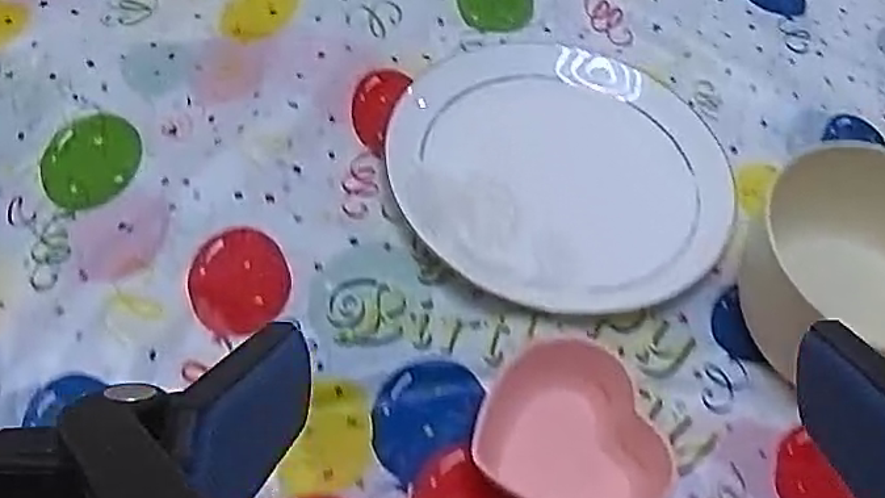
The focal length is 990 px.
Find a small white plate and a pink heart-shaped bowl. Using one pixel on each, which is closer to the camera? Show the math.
Small white plate: at (548, 172), depth: about 43.9 cm
Pink heart-shaped bowl: at (562, 440), depth: about 34.6 cm
Comparison: 34.6 < 43.9
Closer: pink heart-shaped bowl
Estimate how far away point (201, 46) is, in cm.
44.9
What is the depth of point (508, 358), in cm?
36.4
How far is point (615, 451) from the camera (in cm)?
34.4
